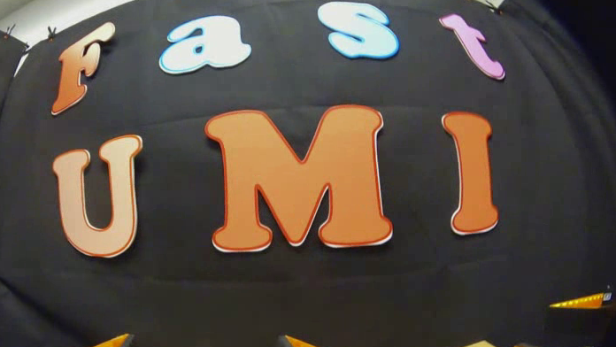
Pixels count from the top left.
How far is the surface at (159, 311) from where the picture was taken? 501 millimetres
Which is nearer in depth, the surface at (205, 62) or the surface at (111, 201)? the surface at (111, 201)
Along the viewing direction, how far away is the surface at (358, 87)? 634 millimetres
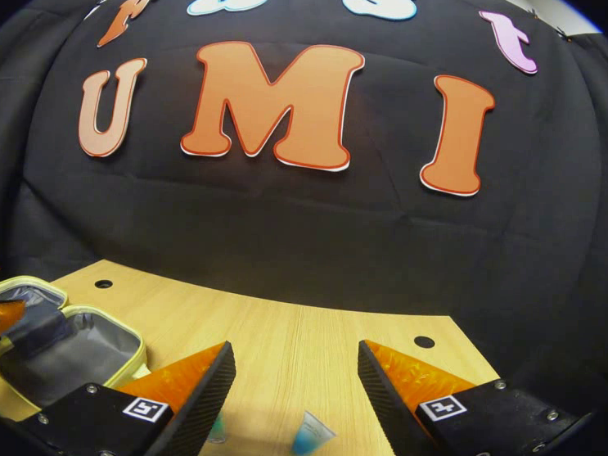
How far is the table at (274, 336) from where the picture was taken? 481 millimetres
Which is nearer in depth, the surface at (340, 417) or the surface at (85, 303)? the surface at (340, 417)
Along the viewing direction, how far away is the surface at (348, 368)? 406 millimetres
